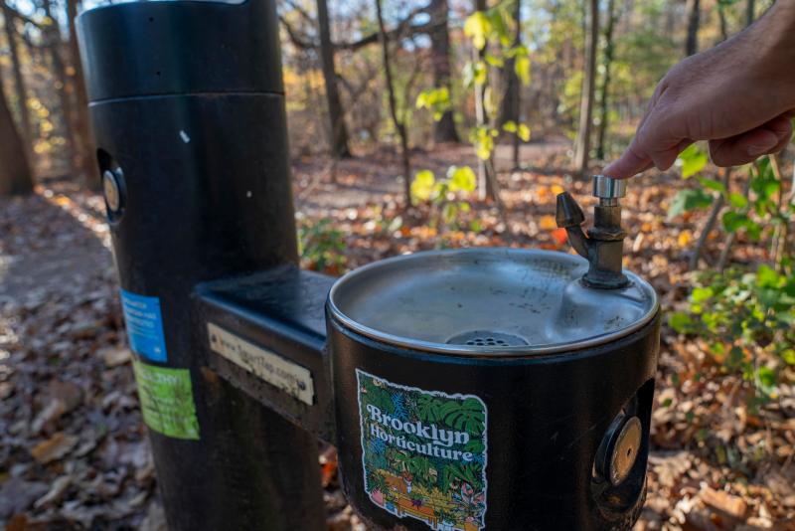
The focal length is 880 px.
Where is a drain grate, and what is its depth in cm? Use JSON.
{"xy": [486, 339], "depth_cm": 77.3}
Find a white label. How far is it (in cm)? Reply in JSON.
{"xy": [263, 363], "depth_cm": 88.3}
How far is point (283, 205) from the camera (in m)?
1.023
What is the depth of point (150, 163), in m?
0.946
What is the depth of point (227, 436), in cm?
101.0
